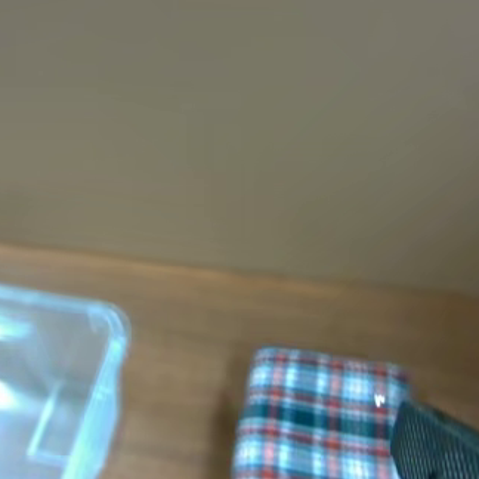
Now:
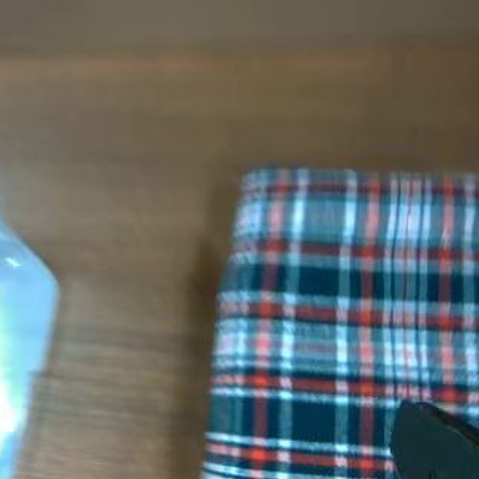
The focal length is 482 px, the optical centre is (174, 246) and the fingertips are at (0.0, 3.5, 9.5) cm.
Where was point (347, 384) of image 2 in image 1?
out of view
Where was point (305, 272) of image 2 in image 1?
[294, 411]
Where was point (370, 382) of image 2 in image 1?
out of view
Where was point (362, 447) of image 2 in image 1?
out of view
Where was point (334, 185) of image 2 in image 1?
[312, 361]
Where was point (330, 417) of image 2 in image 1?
out of view
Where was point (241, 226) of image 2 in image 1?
[255, 379]
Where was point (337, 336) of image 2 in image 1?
[314, 453]
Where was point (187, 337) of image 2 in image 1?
[208, 455]
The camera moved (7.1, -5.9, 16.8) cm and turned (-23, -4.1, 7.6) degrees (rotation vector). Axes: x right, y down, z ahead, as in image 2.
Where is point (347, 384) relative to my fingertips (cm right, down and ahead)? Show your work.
In image 1: out of view, so can't triangulate
Depth ≈ 24.3 cm
Right of the camera = (x − centre x) × depth / focal length = (347 − 174) × 24.3 / 482 = 8.7 cm
Down from the camera = (y − centre y) × depth / focal length = (384 − 246) × 24.3 / 482 = 7.0 cm
Offset = (right, down, depth) − fingertips = (8.7, 7.0, 24.3) − (0.0, 3.5, 9.5) = (8.7, 3.5, 14.8) cm
If I closed now, would that point be between the fingertips? no
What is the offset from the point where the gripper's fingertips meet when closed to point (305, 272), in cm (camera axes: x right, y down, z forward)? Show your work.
In image 1: (294, 411)
Lens distortion: small
Corrected for the turn = (294, 411) rotated by (23, 4.1, -7.6) degrees = (333, 194)
Disparity in y = 194 − 272 = -78 px
Pixels from centre = 194 − 246 = -52 px
Depth = (focal length × move down − pixels from centre × move ahead) / disparity = (482 × (-5.9) − (-52) × 16.8) / (-78) = (-2843.8 − (-873.6)) / (-78) = -1970.2 / (-78) = 25.3 cm
Right of the camera = (x − centre x) × depth / focal length = (305 − 174) × 25.3 / 482 = 6.9 cm
Down from the camera = (y − centre y) × depth / focal length = (272 − 246) × 25.3 / 482 = 1.4 cm
Offset = (right, down, depth) − fingertips = (6.9, 1.4, 25.3) − (0.0, 3.5, 9.5) = (6.9, -2.1, 15.8) cm
If I closed now, would that point be between the fingertips? no
